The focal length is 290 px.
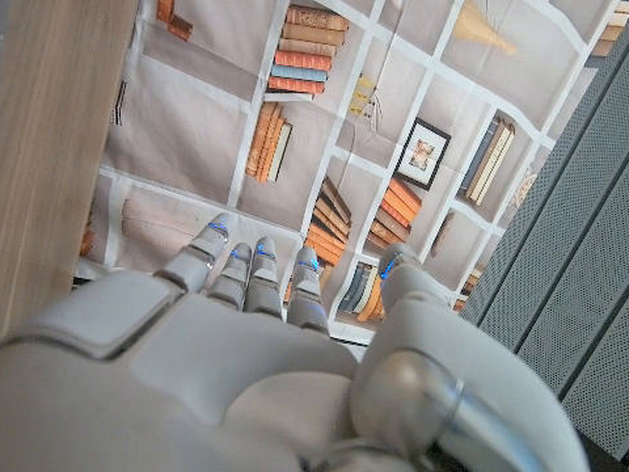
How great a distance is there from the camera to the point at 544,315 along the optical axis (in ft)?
4.382

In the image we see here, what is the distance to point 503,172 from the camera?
70.7 cm

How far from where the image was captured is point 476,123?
0.644 m

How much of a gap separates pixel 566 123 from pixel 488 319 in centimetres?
103.0

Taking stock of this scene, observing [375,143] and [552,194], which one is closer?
[375,143]

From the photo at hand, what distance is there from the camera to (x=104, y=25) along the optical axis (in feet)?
1.065

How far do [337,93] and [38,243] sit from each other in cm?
50.3

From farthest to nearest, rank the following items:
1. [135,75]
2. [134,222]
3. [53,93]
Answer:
[134,222] > [135,75] > [53,93]

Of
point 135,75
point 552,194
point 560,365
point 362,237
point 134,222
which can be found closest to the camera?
point 135,75

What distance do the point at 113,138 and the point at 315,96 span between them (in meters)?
0.346

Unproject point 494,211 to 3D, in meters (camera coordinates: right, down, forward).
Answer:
(0.403, -0.050, 0.735)

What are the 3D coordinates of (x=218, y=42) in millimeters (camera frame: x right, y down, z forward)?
(-155, -283, 449)

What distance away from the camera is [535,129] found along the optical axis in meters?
0.694

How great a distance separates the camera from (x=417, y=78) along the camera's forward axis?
574mm

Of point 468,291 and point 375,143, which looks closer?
point 375,143

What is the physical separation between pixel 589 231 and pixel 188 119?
1.537 meters

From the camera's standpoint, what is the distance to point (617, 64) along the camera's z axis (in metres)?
1.442

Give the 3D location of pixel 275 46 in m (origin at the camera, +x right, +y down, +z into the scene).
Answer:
(-0.067, -0.287, 0.480)

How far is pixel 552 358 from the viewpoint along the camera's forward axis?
49.07 inches

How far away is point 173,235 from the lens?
50.6 cm

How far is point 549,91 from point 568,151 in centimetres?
104.3

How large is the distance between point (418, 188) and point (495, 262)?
1155mm

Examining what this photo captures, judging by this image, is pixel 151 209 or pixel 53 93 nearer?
pixel 53 93
